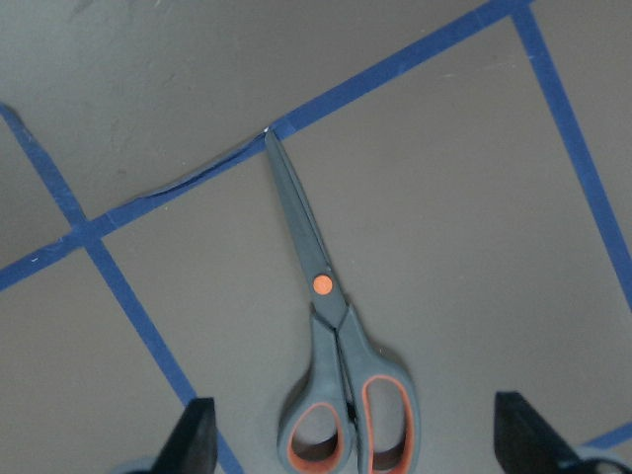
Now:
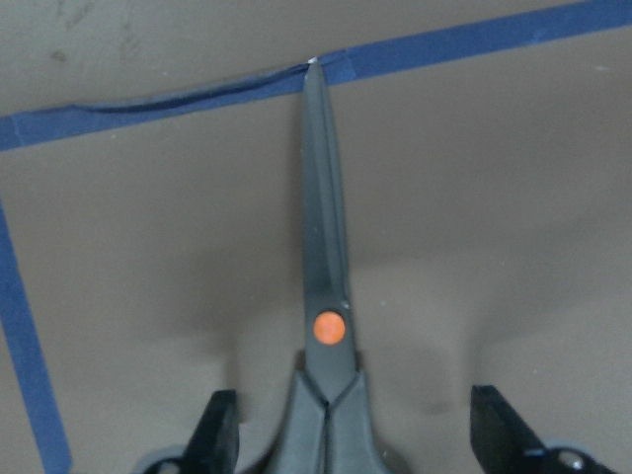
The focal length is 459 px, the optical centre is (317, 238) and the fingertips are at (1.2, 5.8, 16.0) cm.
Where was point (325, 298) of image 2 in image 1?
[315, 268]
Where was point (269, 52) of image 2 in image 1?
[239, 132]
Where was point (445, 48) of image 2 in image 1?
[345, 95]
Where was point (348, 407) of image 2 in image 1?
[347, 327]
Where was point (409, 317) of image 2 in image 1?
[371, 265]
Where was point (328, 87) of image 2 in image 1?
[280, 142]
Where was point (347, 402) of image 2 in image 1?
[345, 325]
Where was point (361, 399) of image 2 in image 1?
[354, 321]
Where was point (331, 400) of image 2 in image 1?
[336, 326]
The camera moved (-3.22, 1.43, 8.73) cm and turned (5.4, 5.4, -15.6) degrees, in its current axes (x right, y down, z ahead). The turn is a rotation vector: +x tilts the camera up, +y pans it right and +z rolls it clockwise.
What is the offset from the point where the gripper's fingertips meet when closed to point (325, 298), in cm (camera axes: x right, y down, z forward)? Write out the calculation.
Same point in image 1: (315, 268)
Lens distortion: small
Without the rotation = (315, 268) rotated by (-5.4, -5.4, 15.6) degrees = (258, 304)
Shift in x = 258 - 325 = -67 px
Pixels from centre = 258 - 317 = -59 px
Depth = (focal length * move right - pixels from centre * move ahead) / shift = (459 * (-3.22) - (-59) * 8.73) / (-67) = (-1477.98 - (-515.07)) / (-67) = -962.91 / (-67) = 14.4 cm
Right of the camera = (x - centre x) * depth / focal length = (325 - 317) * 14.4 / 459 = 0.3 cm
Down from the camera = (y - centre y) * depth / focal length = (298 - 238) * 14.4 / 459 = 1.9 cm
Offset = (right, down, depth) - fingertips = (0.3, 1.9, 14.4) - (1.2, 5.8, 16.0) = (-0.9, -3.9, -1.6) cm
Would closing now pinch that exact spot? no
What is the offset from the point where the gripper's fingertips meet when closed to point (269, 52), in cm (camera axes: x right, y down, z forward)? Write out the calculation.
Same point in image 1: (239, 132)
Lens distortion: small
Without the rotation = (239, 132) rotated by (-5.4, -5.4, 15.6) degrees = (222, 152)
Shift in y = 152 - 52 = 100 px
Pixels from centre = 152 - 238 = -86 px
Depth = (focal length * move down - pixels from centre * move ahead) / shift = (459 * 1.43 - (-86) * 8.73) / 100 = (656.37 - (-750.78)) / 100 = 1407.15 / 100 = 14.1 cm
Right of the camera = (x - centre x) * depth / focal length = (269 - 317) * 14.1 / 459 = -1.5 cm
Down from the camera = (y - centre y) * depth / focal length = (52 - 238) * 14.1 / 459 = -5.7 cm
Offset = (right, down, depth) - fingertips = (-1.5, -5.7, 14.1) - (1.2, 5.8, 16.0) = (-2.7, -11.5, -1.9) cm
Would closing now pinch that exact spot? no
